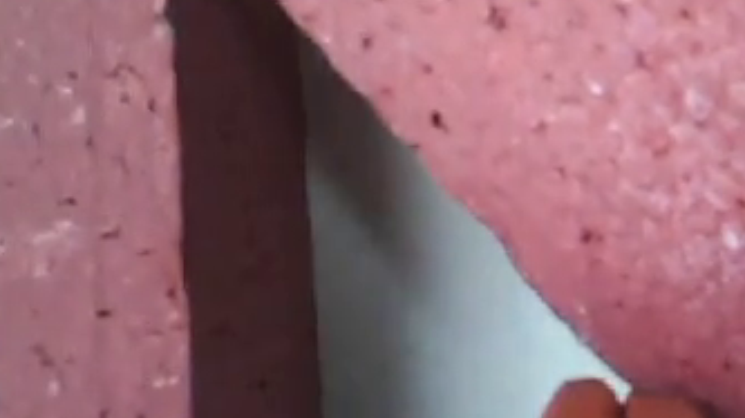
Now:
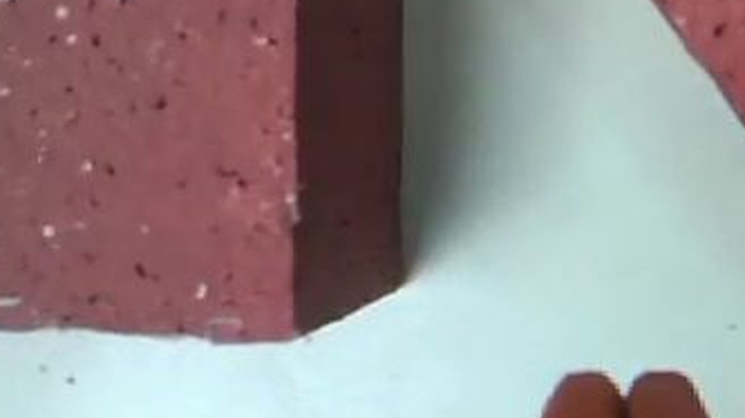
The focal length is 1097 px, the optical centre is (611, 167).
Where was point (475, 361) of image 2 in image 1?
out of view
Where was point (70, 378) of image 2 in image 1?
out of view
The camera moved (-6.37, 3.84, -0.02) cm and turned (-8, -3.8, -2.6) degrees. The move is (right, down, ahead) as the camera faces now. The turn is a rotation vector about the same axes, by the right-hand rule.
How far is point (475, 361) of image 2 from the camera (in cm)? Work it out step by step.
Same point in image 1: out of view, so can't triangulate
Estimated depth: about 20.5 cm
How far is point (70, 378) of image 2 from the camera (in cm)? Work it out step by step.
Same point in image 1: out of view, so can't triangulate
Estimated depth: about 21.4 cm
